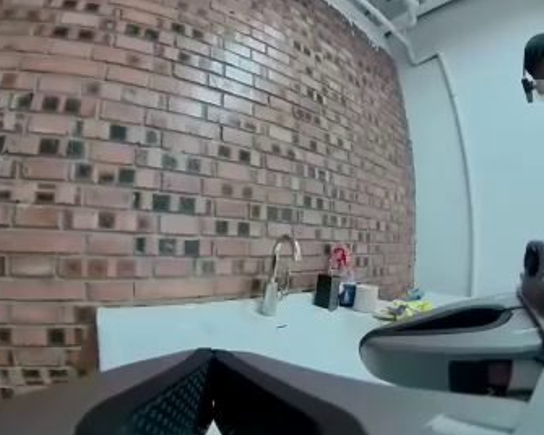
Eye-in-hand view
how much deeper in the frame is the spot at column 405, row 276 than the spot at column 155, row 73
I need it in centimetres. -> 93cm.
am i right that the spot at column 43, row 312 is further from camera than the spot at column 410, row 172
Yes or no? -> No.
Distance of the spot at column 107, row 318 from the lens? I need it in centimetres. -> 47cm.
